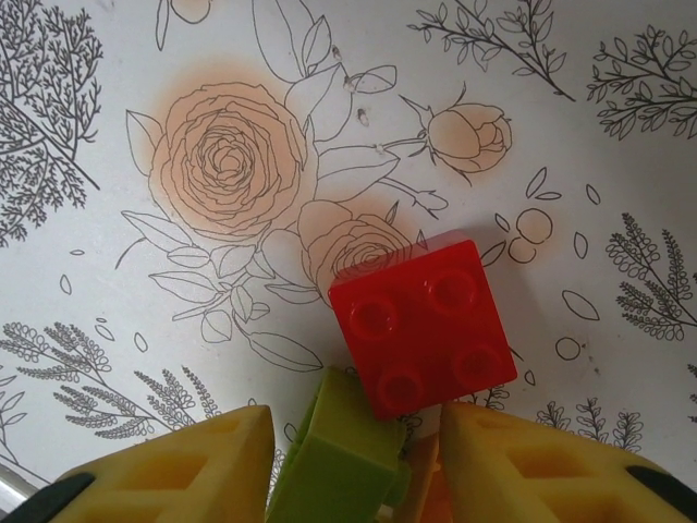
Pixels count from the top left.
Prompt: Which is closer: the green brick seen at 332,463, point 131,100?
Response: green brick seen at 332,463

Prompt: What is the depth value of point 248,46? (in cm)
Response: 9.8

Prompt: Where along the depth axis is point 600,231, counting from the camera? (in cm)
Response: 10.0

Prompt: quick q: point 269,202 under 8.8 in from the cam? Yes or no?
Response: Yes.

